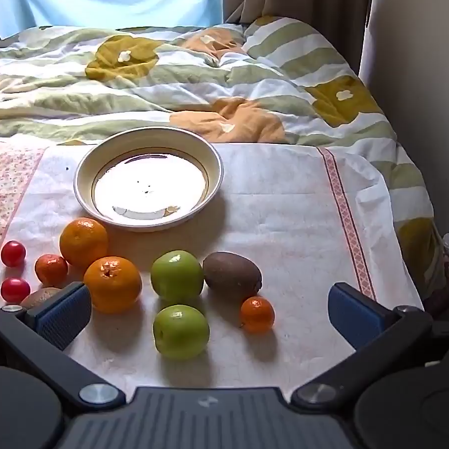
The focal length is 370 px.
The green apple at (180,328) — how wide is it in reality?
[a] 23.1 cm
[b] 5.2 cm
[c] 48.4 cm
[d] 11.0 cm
b
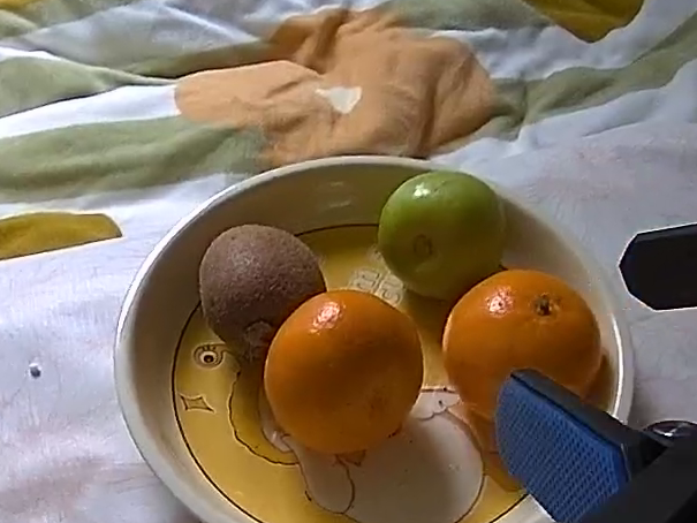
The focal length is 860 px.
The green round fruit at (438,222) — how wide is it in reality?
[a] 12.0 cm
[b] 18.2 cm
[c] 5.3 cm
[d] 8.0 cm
c
